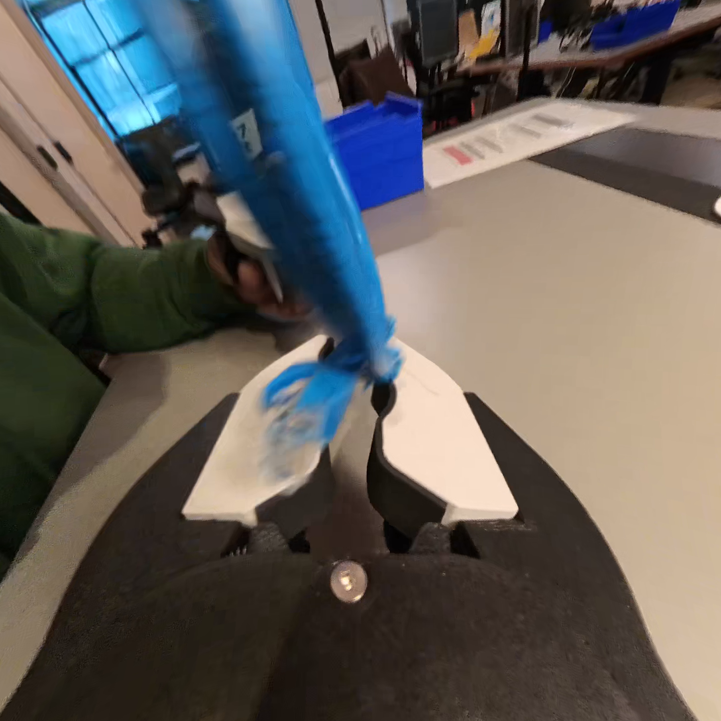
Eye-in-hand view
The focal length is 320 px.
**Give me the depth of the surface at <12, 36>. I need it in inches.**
Maybe 98.0 inches.

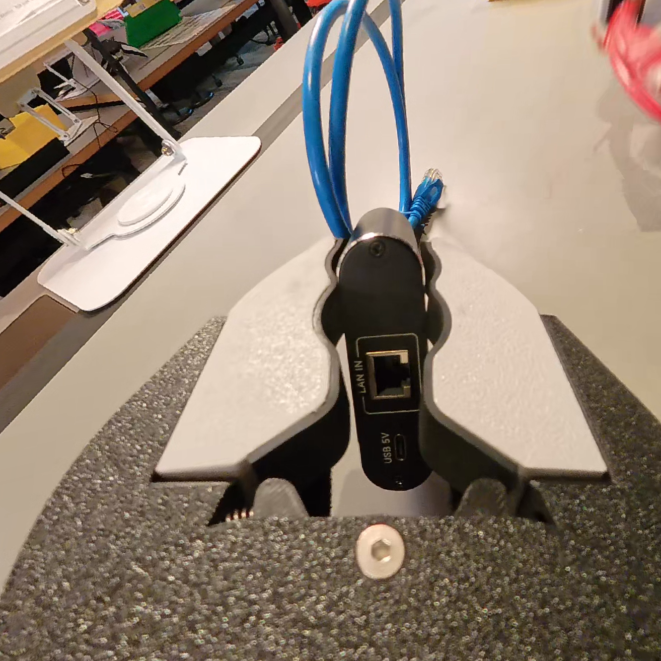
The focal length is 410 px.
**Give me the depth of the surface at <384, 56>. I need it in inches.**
Maybe 6.5 inches.

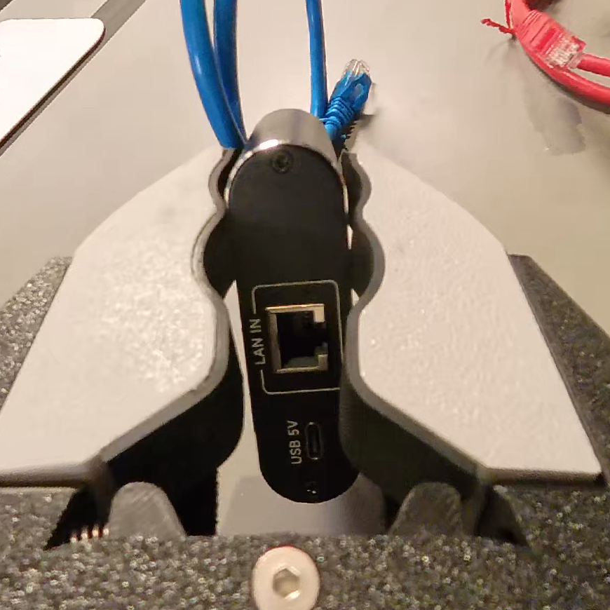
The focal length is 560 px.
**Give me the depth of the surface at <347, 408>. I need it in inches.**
Maybe 3.1 inches.

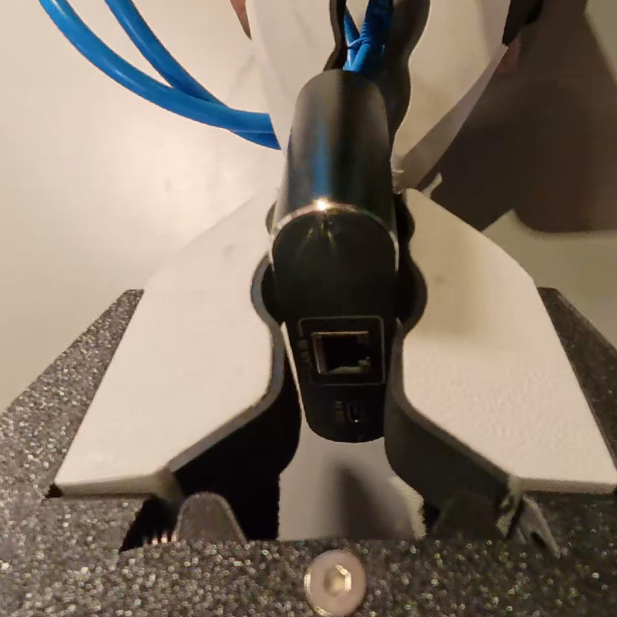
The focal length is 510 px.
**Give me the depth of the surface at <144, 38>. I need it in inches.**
Maybe 5.0 inches.

